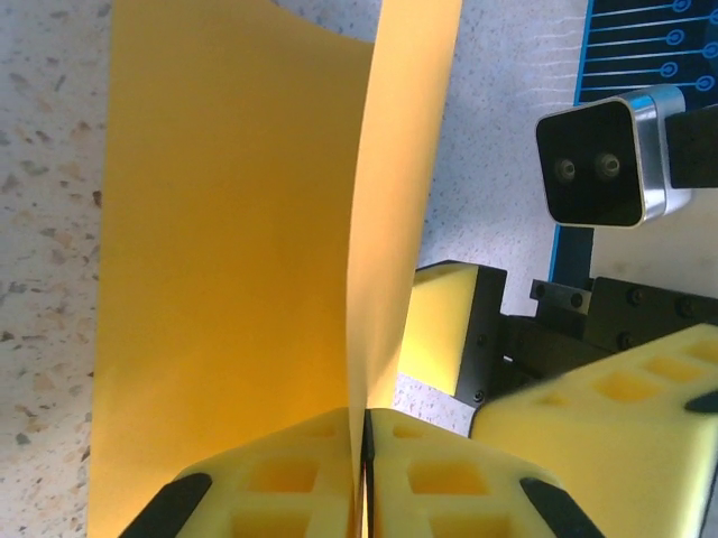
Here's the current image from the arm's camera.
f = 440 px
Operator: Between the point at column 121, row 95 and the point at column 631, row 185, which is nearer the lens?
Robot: point at column 121, row 95
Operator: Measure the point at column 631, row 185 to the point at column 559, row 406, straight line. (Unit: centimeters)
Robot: 8.8
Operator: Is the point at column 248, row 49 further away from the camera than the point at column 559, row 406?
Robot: Yes.
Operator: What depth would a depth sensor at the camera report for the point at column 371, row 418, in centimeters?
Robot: 8.1
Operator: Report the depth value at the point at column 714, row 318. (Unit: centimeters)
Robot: 12.0
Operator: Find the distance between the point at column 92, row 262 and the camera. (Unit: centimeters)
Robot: 9.7
